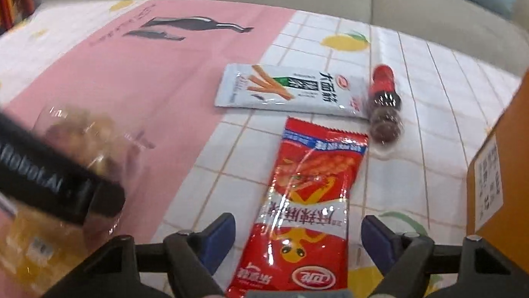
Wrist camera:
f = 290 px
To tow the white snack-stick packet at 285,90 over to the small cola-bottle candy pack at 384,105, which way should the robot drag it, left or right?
right

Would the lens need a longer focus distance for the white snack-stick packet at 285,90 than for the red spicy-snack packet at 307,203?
yes

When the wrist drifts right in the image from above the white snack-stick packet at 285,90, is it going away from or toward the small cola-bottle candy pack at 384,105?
toward

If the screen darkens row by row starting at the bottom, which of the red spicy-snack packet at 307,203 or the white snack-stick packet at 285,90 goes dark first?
the red spicy-snack packet

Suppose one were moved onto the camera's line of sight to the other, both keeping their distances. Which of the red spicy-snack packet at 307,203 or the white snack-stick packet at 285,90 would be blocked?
the white snack-stick packet

